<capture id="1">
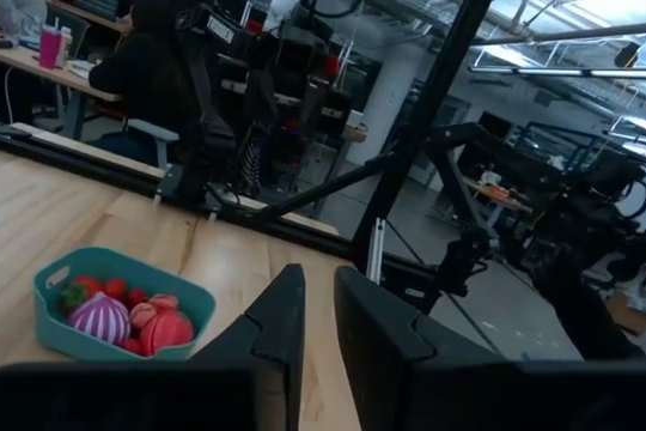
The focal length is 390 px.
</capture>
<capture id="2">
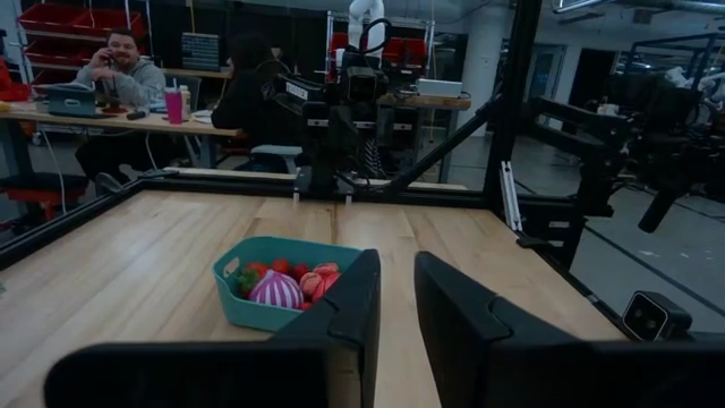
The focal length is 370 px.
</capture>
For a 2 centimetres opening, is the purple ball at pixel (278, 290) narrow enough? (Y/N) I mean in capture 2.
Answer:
N
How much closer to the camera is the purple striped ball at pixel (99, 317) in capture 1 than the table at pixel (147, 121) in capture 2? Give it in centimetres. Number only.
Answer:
174
